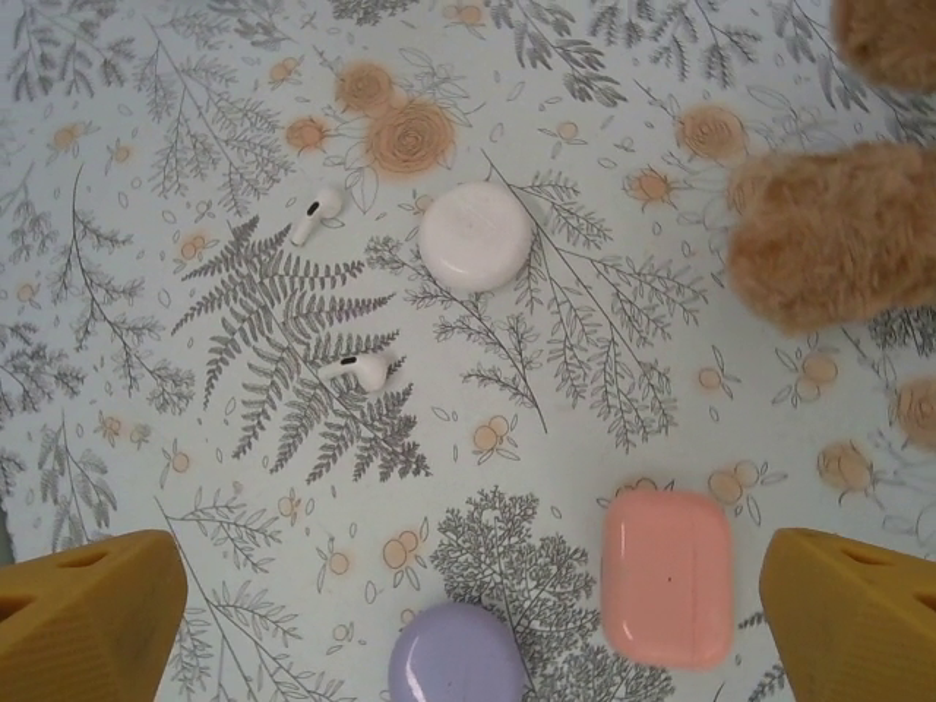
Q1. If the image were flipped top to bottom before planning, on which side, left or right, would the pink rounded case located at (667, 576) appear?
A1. right

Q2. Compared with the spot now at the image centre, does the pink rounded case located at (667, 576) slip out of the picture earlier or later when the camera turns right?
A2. later

